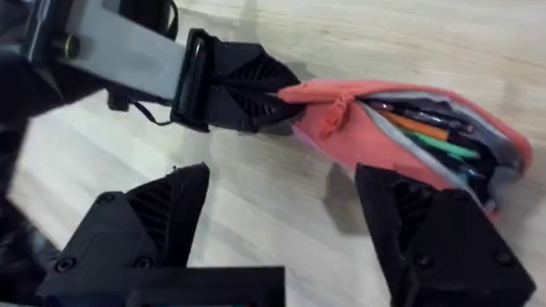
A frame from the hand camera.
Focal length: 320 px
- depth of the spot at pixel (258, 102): 13.0 inches
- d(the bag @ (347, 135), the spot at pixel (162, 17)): 9.8 inches
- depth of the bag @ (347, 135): 11.8 inches
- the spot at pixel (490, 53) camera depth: 11.8 inches
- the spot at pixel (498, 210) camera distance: 10.6 inches
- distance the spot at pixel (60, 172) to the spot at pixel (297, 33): 22.2 inches
